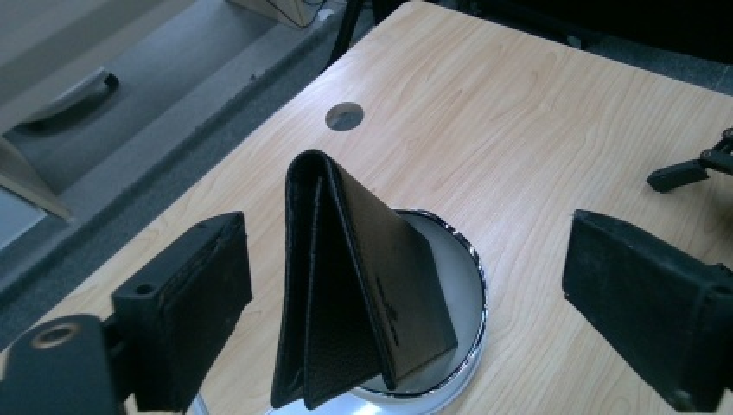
Locate a white dish and estimate the distance from the camera (centimetres). (x=458, y=286), 29 centimeters
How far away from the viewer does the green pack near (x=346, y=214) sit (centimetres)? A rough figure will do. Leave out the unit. Can't see any green pack
